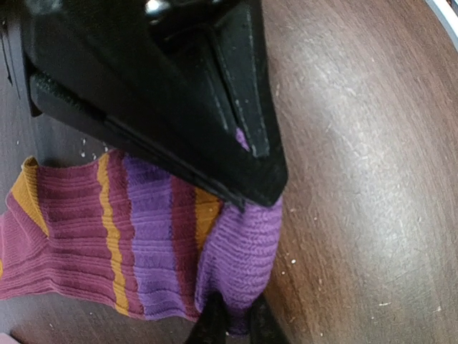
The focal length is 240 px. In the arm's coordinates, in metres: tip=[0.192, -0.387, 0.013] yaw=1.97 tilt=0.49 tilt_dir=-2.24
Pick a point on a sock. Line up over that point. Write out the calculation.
Sock: pixel (113, 232)
Spot straight below the gripper: (238, 304)
Offset right in the picture ≈ -0.059 m
Offset up in the picture ≈ 0.028 m
Picture right, in the arm's axes = (cos(yaw), sin(yaw)) = (cos(1.97), sin(1.97)) = (-0.389, 0.921)
Picture up, in the arm's axes = (-sin(yaw), cos(yaw)) = (-0.921, -0.389)
Move = offset right × picture right + offset up × picture up = -0.059 × (-0.389, 0.921) + 0.028 × (-0.921, -0.389) = (-0.003, -0.065) m
Goal = tip + move = (0.192, -0.387) + (-0.003, -0.065) = (0.189, -0.452) m
Length of the move = √((-0.003)² + (-0.065)²) = 0.065 m
Already lined up (within 0.02 m)? 0.065 ≥ 0.02, so no
